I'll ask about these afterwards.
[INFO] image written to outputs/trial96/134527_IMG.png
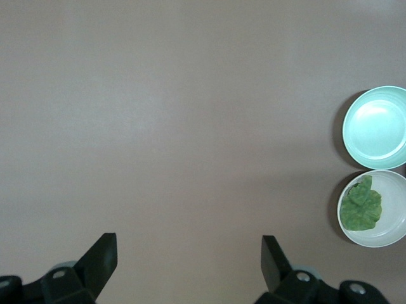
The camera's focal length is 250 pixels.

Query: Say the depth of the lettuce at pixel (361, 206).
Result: About 61.0 centimeters.
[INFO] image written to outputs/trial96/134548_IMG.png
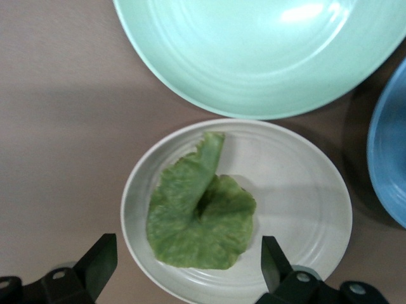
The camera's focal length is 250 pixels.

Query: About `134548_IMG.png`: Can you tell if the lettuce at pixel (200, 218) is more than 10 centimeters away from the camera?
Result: Yes.
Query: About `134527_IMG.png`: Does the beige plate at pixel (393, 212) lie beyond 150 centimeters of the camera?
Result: No.
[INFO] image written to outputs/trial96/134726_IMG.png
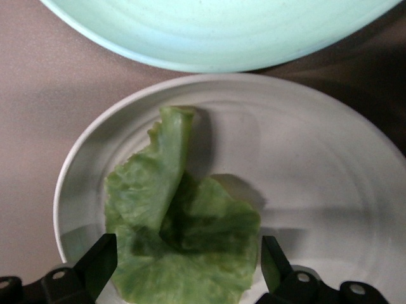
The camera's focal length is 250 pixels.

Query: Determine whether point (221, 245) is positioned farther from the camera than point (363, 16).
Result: Yes.
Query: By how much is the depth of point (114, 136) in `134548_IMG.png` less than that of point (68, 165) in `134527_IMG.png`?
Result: 39.3 centimeters.
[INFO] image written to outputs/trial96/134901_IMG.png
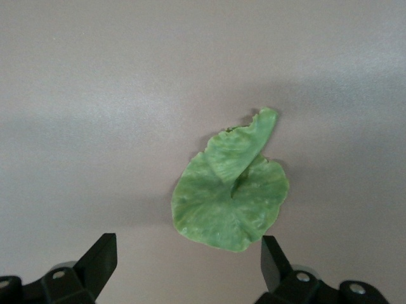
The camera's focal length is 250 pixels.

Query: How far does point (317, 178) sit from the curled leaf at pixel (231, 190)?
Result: About 8.3 centimeters.
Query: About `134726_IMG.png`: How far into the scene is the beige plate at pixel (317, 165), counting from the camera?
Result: About 12.5 centimeters.
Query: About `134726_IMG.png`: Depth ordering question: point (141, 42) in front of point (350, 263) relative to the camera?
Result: Yes.
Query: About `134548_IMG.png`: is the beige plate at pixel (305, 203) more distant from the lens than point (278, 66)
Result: Yes.
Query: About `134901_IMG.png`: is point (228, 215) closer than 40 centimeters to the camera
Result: Yes.
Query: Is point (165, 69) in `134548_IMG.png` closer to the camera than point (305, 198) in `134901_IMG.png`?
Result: Yes.
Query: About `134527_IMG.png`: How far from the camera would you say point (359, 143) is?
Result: About 59.9 centimeters.
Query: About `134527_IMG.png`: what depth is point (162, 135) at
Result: About 60.5 centimeters.
